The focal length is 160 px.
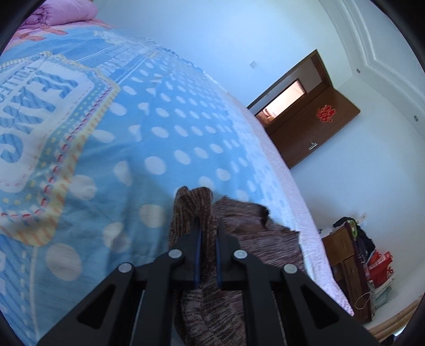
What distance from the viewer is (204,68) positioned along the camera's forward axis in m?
1.68

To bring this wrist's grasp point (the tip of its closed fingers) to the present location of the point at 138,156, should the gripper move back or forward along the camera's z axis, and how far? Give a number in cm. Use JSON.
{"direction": "forward", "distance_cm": 5.9}

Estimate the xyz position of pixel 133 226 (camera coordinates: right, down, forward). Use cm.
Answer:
(-7.1, 4.3, 14.0)

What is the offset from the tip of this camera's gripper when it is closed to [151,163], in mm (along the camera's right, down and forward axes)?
(-73, -58, 72)

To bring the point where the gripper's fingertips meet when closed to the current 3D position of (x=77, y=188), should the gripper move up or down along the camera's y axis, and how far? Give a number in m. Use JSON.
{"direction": "up", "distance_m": 0.028}

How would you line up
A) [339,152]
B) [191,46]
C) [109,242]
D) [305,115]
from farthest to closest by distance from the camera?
[305,115]
[339,152]
[191,46]
[109,242]

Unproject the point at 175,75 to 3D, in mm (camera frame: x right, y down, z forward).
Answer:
(-115, -383, 490)

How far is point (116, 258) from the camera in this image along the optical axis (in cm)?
11.0

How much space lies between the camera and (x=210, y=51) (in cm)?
149.6

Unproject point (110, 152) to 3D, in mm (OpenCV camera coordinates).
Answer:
(-110, -32, 159)

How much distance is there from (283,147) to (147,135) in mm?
2667

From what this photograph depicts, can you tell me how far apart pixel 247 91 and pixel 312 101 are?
1.28 metres

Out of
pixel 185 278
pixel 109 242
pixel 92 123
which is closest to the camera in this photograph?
pixel 185 278

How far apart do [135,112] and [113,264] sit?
0.22 meters

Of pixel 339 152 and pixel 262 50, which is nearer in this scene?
pixel 262 50

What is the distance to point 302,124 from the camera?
2263 mm

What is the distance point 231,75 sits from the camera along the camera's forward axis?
5.860 ft

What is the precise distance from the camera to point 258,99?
2.15 meters

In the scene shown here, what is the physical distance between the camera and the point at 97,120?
164mm

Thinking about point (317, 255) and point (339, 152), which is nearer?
point (317, 255)

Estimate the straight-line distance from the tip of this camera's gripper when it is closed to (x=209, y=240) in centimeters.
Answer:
3.4

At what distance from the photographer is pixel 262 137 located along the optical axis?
2.929 ft

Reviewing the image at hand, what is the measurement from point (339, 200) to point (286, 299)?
2.33m

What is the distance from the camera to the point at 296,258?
0.974 ft

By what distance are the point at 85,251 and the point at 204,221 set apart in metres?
0.10

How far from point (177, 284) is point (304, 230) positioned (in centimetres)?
59.9

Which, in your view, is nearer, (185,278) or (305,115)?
(185,278)
